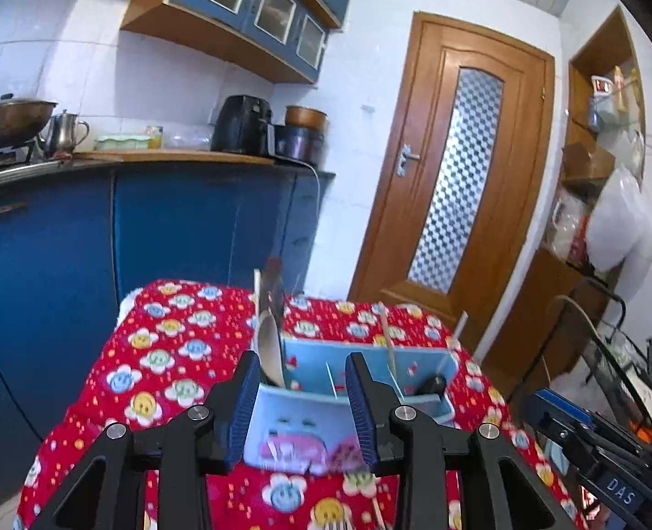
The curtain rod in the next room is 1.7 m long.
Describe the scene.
This is a kitchen with blue cabinets, white tiled walls and a wooden door with a glass panel. In front is a surface covered with a red flowered cloth, holding a light blue container of utensils. Black gripper parts reach in from the bottom of the view.
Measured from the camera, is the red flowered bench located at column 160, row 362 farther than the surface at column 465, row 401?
nope
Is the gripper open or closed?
The gripper is open.
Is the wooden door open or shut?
It looks shut.
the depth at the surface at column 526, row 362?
99.2 centimeters
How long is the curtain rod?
1.7 m
